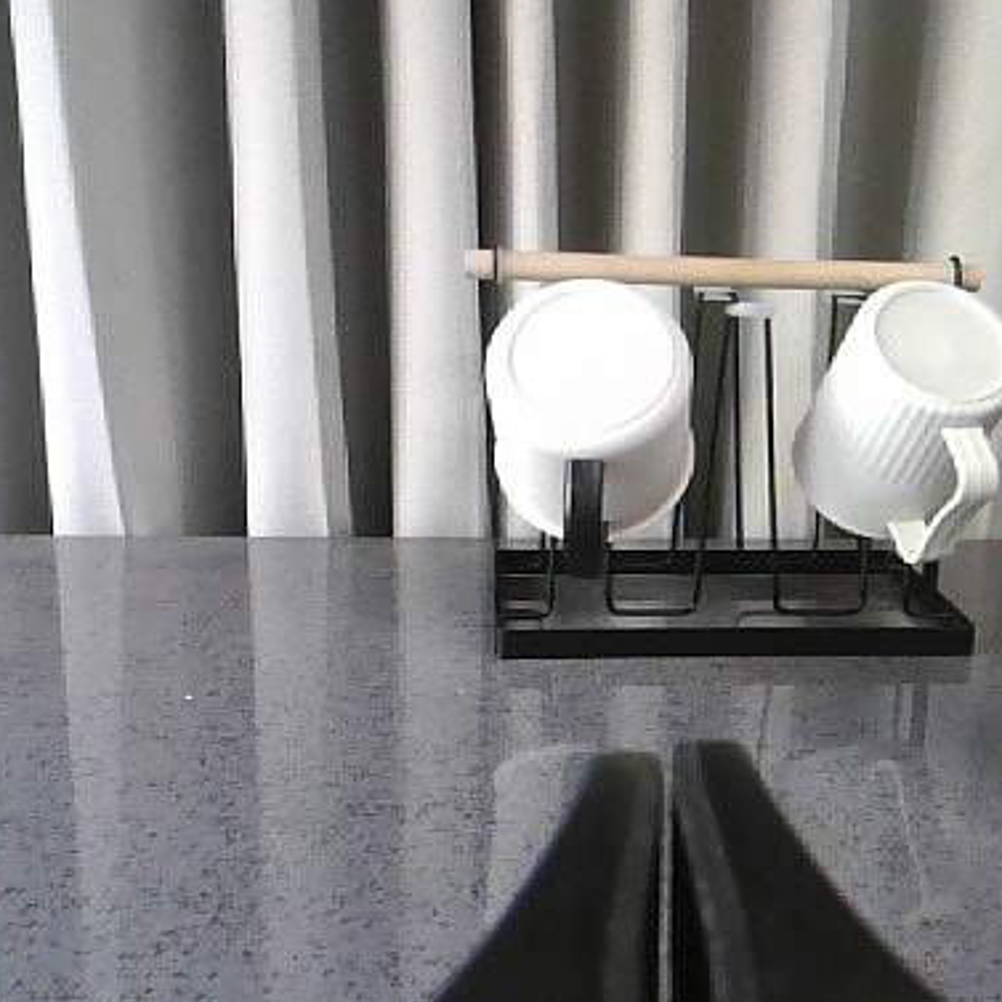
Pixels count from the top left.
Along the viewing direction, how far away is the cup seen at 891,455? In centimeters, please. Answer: The cup seen at 891,455 sits 55.8cm from the camera.
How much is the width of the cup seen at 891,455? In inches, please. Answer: The width of the cup seen at 891,455 is 3.3in.
